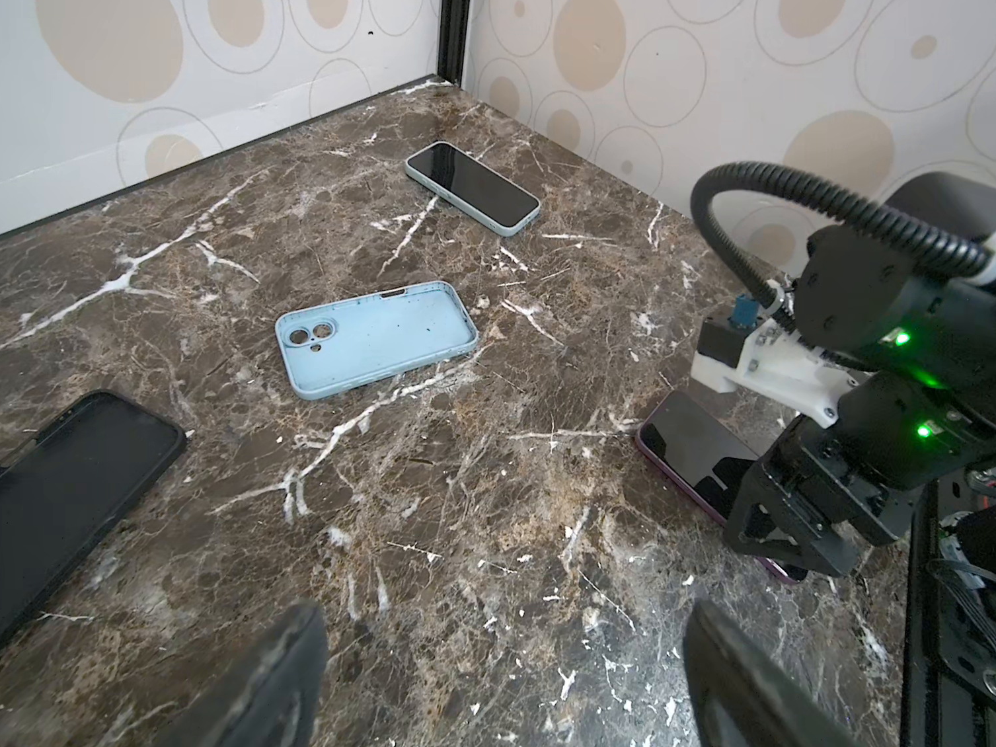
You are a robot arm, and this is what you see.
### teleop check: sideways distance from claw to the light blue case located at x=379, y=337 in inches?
3.8 inches left

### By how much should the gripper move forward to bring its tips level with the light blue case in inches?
10.8 inches

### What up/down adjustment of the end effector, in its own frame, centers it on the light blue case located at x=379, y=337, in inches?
2.0 inches down

